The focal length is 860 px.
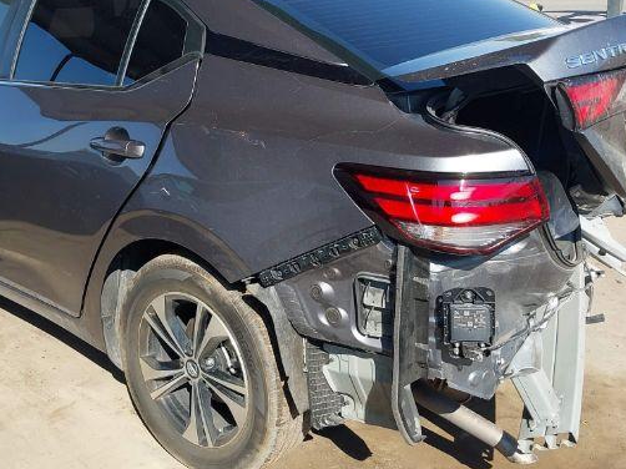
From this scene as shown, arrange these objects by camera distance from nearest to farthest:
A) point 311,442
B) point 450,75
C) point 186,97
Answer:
1. point 450,75
2. point 186,97
3. point 311,442

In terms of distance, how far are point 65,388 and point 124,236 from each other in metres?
1.01

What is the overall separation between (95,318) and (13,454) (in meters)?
0.59

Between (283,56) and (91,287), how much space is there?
1.22 m

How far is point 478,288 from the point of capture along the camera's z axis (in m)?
2.43

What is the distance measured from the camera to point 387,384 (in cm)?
261

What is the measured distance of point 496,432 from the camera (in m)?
2.92

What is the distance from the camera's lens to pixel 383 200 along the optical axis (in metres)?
2.40

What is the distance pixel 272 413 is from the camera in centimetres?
284

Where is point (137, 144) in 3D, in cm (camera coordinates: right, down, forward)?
(-60, -31, 293)

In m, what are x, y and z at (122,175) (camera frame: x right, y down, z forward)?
(-0.66, -0.21, 2.99)

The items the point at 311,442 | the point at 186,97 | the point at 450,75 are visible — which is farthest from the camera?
the point at 311,442

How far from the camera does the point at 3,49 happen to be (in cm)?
362

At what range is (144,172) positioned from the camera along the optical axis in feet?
9.57

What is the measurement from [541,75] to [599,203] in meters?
0.80

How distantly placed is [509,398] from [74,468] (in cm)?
182

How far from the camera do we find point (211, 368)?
299 cm

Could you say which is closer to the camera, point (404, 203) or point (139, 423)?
point (404, 203)

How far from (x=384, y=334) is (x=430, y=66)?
786 mm

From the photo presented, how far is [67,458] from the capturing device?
3229mm

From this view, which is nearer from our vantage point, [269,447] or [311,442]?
[269,447]

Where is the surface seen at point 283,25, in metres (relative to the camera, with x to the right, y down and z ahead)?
(-0.10, -0.68, 2.78)

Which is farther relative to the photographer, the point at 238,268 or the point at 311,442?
the point at 311,442
